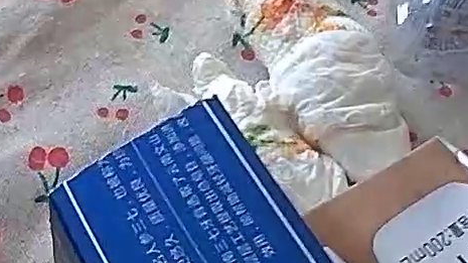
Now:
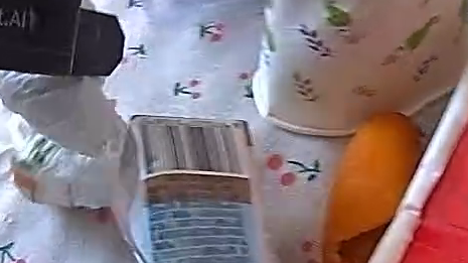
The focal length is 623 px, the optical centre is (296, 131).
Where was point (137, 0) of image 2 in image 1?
[364, 0]
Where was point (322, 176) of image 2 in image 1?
out of view
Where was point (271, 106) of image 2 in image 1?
out of view
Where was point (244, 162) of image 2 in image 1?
out of view
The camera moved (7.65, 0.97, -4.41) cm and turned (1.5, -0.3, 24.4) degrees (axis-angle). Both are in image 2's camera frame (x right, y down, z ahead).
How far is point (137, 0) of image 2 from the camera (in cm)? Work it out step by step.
Same point in image 1: (364, 0)
Lens distortion: too large to triangulate
Depth ≈ 27.0 cm
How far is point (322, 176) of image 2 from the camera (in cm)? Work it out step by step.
Same point in image 1: out of view, so can't triangulate
Depth ≈ 21.5 cm
